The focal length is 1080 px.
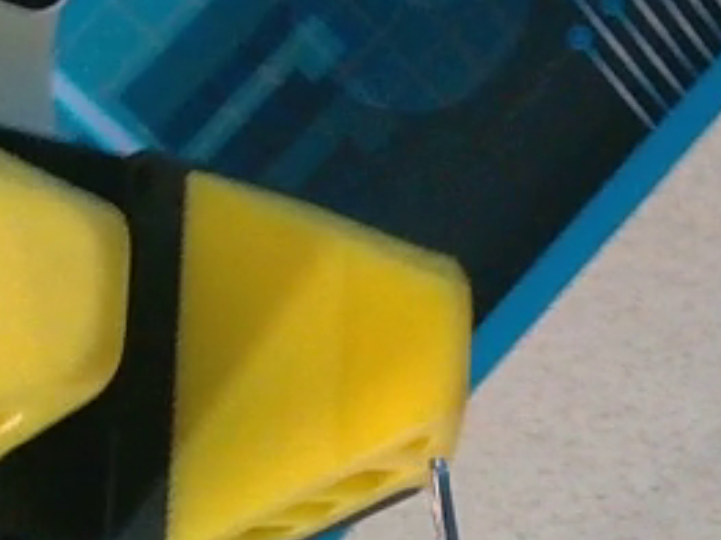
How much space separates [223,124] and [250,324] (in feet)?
2.012

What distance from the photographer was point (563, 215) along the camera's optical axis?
83.3 cm

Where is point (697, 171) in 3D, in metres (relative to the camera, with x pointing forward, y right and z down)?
(0.730, 0.234, -0.068)

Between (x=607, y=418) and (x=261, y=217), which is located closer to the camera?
(x=261, y=217)

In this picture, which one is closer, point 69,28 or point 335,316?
point 335,316

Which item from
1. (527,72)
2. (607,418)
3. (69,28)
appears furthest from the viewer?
(527,72)

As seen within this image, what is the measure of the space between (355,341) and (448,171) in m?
0.674

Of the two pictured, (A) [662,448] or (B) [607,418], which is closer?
(A) [662,448]

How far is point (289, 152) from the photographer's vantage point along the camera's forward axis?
764mm

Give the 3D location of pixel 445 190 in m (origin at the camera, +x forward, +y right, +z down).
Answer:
(0.801, 0.064, -0.058)

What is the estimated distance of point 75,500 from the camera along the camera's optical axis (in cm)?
16.8

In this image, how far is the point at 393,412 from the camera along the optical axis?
0.416 feet

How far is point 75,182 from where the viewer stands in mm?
173

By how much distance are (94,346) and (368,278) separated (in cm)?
5.0

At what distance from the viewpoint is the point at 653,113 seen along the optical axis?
84.1cm

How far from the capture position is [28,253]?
0.291ft

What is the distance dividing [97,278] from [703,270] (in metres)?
0.598

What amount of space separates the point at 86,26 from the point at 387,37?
0.201 m

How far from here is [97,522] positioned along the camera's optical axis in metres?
0.170

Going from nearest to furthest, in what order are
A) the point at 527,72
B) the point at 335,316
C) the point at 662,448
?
the point at 335,316 → the point at 662,448 → the point at 527,72

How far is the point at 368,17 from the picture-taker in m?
0.764

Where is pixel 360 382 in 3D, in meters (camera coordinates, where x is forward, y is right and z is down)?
(0.132, 0.000, 0.014)

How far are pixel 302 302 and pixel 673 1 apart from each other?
762 mm
